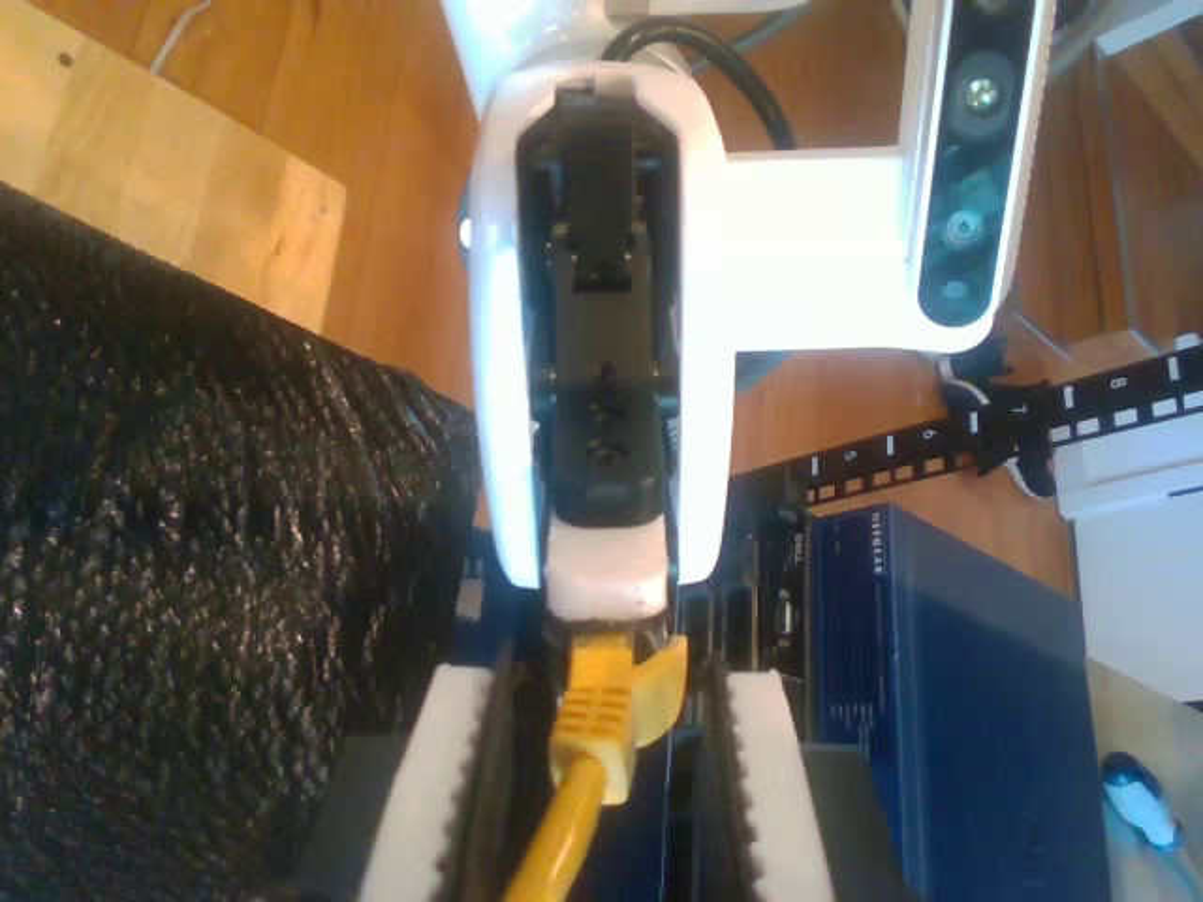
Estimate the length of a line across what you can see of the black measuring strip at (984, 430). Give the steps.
Physical span ≈ 2.6 cm
Edge pixels: (979, 411), (994, 464)
Span in pixels = sqrt((994 - 979)^2 + (464 - 411)^2) = 55 px
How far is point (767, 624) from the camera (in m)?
0.570
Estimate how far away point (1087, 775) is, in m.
0.651
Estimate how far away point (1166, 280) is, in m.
3.590
